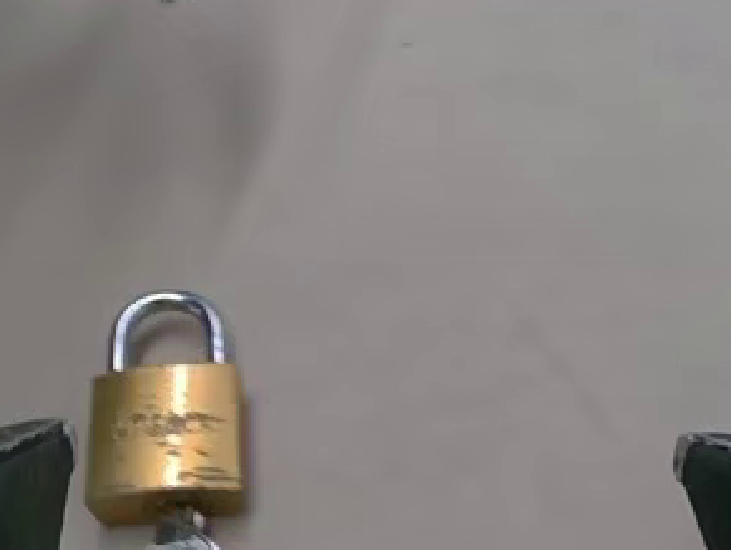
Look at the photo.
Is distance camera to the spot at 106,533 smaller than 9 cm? no
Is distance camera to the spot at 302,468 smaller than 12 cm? no
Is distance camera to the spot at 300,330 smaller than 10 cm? no
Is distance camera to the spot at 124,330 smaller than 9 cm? no
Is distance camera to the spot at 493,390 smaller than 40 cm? yes
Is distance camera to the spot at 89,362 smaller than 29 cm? yes
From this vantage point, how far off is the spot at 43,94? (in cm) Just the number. 22.4
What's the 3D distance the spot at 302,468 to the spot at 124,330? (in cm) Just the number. 4.1
